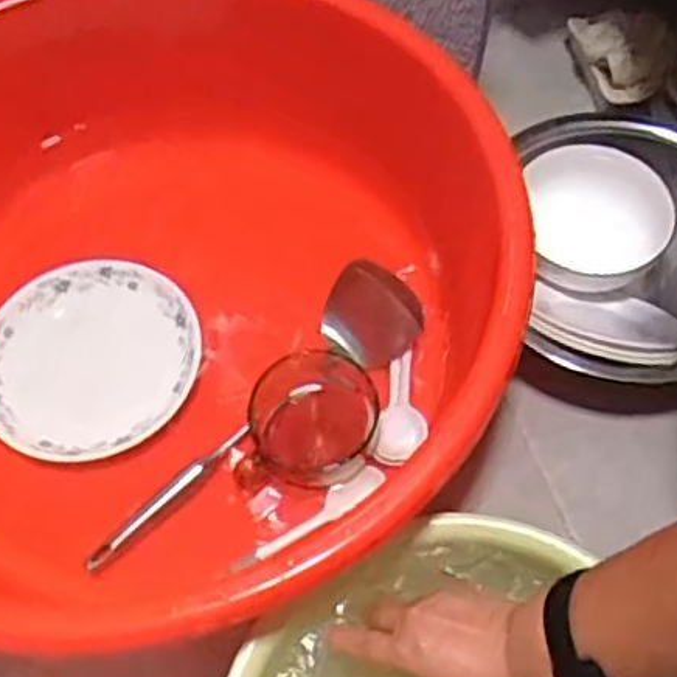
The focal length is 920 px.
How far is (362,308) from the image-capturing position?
0.852 meters

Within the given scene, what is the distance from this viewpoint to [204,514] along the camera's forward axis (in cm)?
77.9

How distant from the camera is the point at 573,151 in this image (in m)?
0.888

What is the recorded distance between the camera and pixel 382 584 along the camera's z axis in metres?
0.672

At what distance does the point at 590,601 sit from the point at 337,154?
0.528 meters

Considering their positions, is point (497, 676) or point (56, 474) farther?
point (56, 474)

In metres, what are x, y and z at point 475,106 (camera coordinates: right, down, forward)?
(0.116, -0.196, 0.771)

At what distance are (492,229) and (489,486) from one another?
0.720 feet

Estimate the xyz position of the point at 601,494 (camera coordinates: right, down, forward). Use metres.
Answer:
(0.227, 0.134, 0.798)

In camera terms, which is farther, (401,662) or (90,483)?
(90,483)

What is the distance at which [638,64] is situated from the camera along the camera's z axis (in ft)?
3.186

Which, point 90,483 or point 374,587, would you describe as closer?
point 374,587

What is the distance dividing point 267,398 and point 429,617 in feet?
0.948

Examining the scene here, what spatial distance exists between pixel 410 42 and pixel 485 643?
516mm

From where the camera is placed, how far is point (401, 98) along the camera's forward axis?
0.810 meters

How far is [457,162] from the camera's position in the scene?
31.41 inches

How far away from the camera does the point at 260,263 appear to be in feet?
3.279

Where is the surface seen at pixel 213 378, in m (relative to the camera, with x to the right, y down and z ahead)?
(-0.115, 0.036, 0.855)

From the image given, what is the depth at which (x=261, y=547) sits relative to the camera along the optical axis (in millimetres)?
753

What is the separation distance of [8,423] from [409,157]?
42.8 centimetres

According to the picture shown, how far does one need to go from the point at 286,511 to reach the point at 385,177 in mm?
326

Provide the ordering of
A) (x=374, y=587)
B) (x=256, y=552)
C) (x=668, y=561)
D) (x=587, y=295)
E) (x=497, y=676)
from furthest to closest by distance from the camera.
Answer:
1. (x=587, y=295)
2. (x=256, y=552)
3. (x=374, y=587)
4. (x=497, y=676)
5. (x=668, y=561)

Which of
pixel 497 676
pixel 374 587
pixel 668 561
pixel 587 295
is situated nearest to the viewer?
pixel 668 561
